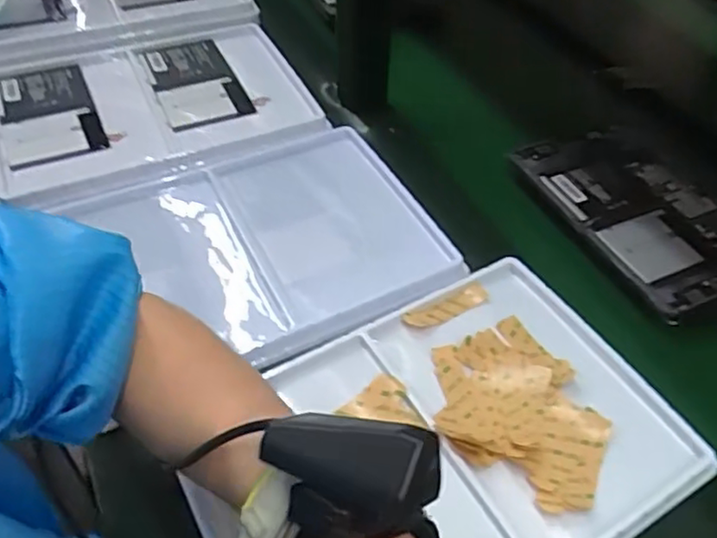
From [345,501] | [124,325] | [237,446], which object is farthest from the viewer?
[124,325]

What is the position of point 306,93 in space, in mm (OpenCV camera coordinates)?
(-58, -203, 769)

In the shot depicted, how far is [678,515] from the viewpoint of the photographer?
43.0 cm

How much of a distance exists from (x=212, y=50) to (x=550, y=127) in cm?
43.1

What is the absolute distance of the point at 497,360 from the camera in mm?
502

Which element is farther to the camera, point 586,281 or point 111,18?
point 111,18

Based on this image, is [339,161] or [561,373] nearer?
[561,373]

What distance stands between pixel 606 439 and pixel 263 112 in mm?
512

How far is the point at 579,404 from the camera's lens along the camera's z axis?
47.7cm

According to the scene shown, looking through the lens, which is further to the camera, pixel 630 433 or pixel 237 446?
pixel 630 433

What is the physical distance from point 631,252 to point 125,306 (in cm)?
45.4

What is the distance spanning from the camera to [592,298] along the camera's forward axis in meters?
0.600

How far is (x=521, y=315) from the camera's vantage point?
0.540 m

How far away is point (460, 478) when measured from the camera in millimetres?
433

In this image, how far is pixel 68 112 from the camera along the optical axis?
757 mm

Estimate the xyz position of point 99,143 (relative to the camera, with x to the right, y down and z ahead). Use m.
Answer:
(-0.266, -0.130, 0.714)

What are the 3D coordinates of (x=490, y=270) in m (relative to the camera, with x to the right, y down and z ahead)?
(0.118, 0.002, 0.571)

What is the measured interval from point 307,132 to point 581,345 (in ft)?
1.250

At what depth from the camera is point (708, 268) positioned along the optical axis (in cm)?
57.1

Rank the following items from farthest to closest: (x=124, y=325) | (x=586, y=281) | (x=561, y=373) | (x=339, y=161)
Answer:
(x=339, y=161), (x=586, y=281), (x=561, y=373), (x=124, y=325)

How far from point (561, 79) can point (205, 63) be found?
537mm

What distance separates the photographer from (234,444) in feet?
1.009

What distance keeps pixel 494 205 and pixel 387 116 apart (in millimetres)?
188
